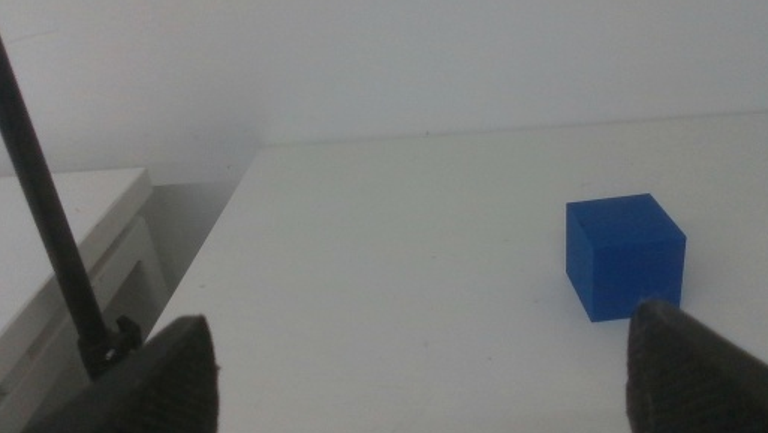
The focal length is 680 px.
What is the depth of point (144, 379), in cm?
9.2
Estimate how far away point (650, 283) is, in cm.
37.4
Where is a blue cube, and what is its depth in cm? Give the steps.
Pixel: (623, 235)
Edge pixels: (567, 264), (683, 250)
Apparent size = √((683 - 567)² + (264 - 250)²) = 117 px
True size ≈ 6.9 cm
Distance = focal length · true size / apparent size = 680 · 6.9 / 117 = 40.1 cm
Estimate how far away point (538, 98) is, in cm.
62.7
